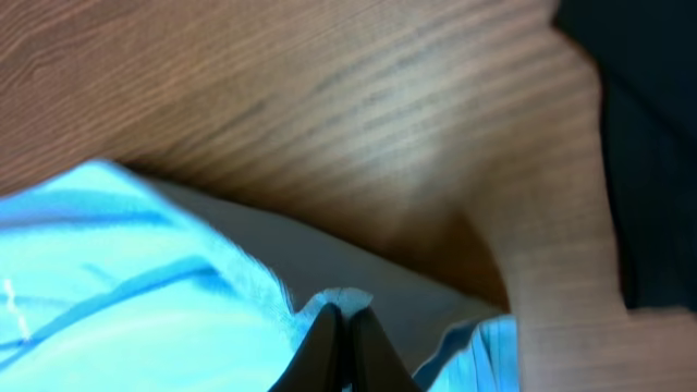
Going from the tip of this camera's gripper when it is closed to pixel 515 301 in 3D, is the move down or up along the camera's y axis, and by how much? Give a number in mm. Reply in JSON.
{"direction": "down", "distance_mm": 20}

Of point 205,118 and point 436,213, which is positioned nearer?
point 436,213

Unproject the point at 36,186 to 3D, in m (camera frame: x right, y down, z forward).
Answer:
(-0.230, -0.006, 0.261)

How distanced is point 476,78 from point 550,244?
0.087 meters

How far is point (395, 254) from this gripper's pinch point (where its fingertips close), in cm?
10.3

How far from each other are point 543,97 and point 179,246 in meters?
0.220

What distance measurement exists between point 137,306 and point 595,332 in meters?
0.280

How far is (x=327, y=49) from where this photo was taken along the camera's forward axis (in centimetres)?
18.2

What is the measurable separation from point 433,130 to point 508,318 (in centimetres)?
10.5

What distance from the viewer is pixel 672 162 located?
14.5 centimetres

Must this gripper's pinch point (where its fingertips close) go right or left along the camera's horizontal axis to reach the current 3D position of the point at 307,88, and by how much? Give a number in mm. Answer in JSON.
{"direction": "left", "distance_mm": 20}

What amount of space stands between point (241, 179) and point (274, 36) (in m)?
0.083

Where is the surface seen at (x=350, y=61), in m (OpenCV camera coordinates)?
(0.002, -0.068, 0.180)

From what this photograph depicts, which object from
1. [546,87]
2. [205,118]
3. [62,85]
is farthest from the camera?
[62,85]

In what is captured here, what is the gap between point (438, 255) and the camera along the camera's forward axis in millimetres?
187

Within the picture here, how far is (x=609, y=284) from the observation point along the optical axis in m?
0.166

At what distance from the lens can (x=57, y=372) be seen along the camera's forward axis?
0.962ft

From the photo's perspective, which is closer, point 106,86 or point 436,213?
point 436,213

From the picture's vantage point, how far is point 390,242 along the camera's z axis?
0.193 meters

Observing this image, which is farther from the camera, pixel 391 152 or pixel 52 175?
pixel 52 175

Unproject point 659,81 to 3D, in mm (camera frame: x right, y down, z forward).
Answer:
(126, -45, 140)

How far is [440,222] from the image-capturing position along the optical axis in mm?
183

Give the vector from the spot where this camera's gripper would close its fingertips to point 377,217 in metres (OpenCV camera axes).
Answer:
(0.018, -0.023, 0.097)

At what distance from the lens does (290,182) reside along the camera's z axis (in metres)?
0.203

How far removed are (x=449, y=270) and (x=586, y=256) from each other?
64 mm

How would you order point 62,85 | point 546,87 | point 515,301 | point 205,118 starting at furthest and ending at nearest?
point 62,85 → point 205,118 → point 515,301 → point 546,87

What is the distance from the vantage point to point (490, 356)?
18.2 cm
